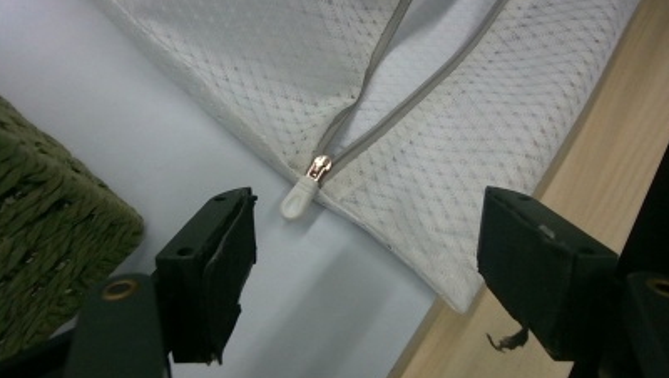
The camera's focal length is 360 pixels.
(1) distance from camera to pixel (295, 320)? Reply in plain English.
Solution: About 14.2 cm from the camera.
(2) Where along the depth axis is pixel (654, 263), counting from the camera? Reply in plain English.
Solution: About 16.4 cm from the camera.
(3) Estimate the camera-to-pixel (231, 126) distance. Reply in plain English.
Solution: Pixel (231, 126) sits about 17.5 cm away.
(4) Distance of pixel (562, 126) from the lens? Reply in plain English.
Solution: It's roughly 16.2 cm from the lens.
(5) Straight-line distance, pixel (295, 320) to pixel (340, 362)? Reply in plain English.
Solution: Estimated: 2.3 cm.
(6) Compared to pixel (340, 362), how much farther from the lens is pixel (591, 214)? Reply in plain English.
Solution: Roughly 3.3 cm farther from the camera.
